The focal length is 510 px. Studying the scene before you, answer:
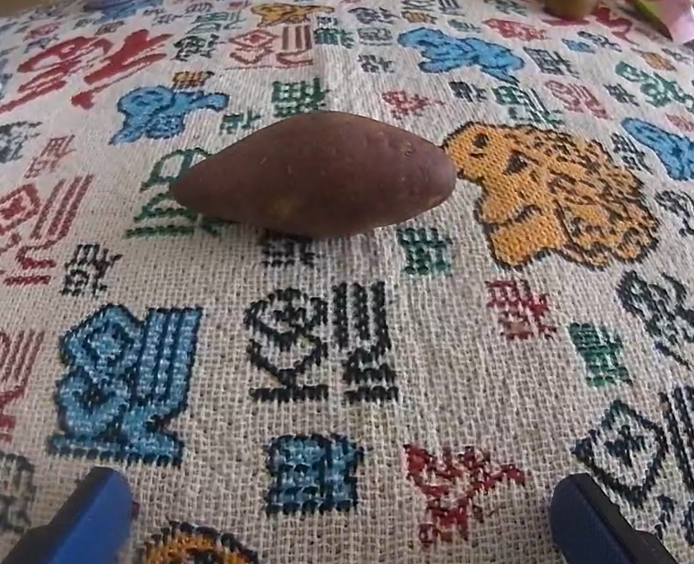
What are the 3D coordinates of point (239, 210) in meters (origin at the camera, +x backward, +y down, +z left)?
(-0.153, -0.022, 0.033)

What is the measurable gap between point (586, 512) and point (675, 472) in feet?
0.157

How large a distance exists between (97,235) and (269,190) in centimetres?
7.1

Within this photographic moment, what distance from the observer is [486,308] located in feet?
0.482

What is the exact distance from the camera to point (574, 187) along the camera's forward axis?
19.0 centimetres

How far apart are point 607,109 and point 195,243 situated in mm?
225

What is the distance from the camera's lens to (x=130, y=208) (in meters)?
0.177

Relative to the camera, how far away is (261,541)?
101 mm

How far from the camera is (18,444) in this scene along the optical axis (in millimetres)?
113

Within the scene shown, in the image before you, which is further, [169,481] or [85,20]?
[85,20]

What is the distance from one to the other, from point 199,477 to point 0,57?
15.66 inches

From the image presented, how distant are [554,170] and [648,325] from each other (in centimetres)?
8.0

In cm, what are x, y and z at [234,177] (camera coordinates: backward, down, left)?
(-14.9, -3.2, 3.4)

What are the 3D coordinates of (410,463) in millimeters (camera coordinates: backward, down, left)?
(-115, 43, -15)

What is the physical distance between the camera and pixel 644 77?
288 millimetres

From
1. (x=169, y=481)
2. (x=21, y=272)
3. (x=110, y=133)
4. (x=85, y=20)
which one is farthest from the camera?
(x=85, y=20)

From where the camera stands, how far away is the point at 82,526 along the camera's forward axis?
0.079 m

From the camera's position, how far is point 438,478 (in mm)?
112

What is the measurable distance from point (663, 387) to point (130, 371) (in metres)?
0.154

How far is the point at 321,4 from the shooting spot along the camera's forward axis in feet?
1.108

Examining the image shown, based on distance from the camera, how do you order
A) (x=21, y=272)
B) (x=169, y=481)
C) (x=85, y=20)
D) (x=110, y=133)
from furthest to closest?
1. (x=85, y=20)
2. (x=110, y=133)
3. (x=21, y=272)
4. (x=169, y=481)

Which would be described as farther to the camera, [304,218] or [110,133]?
[110,133]

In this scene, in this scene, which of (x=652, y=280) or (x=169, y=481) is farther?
(x=652, y=280)
